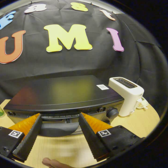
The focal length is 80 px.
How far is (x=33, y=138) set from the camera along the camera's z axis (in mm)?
59

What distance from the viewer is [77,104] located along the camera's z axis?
0.16m

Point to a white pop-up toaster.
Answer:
(127, 95)

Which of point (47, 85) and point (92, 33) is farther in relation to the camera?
point (92, 33)

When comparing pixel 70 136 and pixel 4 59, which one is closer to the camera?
pixel 70 136

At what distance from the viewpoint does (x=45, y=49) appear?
16.73 inches

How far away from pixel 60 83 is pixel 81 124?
18.6 centimetres

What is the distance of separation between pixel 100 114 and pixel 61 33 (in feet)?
2.01

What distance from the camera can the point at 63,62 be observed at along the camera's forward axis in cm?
48.9

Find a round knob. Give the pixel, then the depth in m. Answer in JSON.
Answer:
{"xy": [112, 113], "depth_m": 0.179}

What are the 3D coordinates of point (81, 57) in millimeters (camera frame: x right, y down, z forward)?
(-7, -214, 522)

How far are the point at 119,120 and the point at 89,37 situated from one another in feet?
2.15

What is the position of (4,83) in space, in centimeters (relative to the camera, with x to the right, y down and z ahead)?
(-60.3, -1.8, 35.7)

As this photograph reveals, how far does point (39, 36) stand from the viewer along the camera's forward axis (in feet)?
1.26

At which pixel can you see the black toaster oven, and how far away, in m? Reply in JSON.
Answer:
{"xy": [63, 93], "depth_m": 0.198}

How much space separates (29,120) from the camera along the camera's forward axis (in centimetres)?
8.7

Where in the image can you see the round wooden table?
[58, 149]

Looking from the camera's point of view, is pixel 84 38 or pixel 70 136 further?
pixel 84 38

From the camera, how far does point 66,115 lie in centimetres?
14.1

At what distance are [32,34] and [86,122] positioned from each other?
2.175 ft

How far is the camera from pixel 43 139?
0.609 ft
